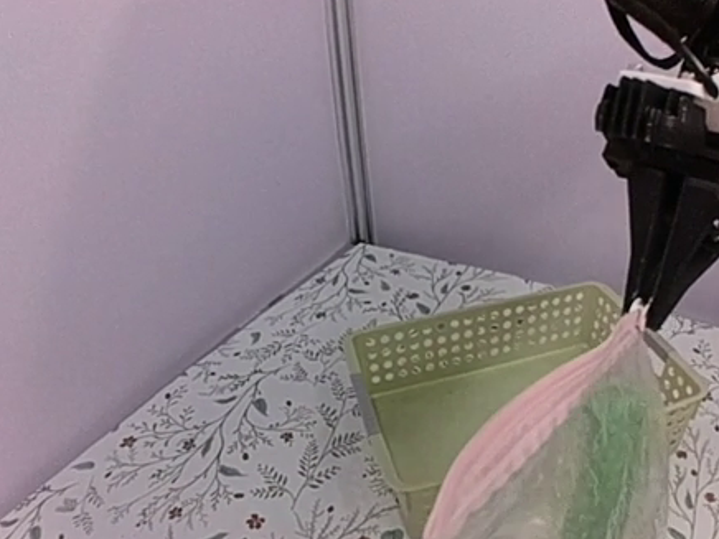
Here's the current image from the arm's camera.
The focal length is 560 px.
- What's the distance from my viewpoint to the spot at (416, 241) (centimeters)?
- 91.9cm, roughly.
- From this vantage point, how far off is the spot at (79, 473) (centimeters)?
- 52.2cm from the camera.
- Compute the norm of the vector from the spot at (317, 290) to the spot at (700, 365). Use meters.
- About 0.518m.
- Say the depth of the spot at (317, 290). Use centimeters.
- 80.1cm from the camera.
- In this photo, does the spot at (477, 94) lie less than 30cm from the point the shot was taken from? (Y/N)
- N
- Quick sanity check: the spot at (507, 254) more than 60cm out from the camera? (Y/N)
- Y
